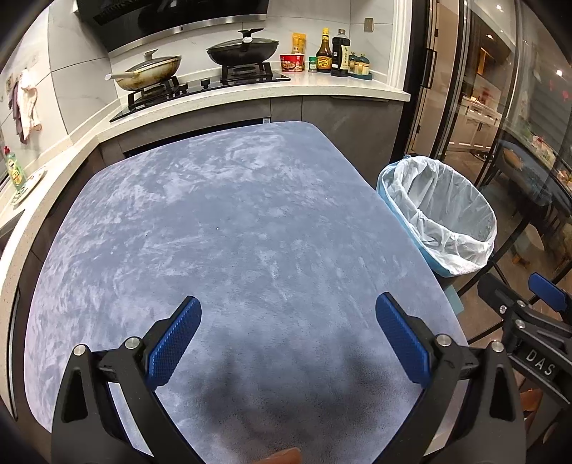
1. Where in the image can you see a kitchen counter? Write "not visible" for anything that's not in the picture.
(322,89)
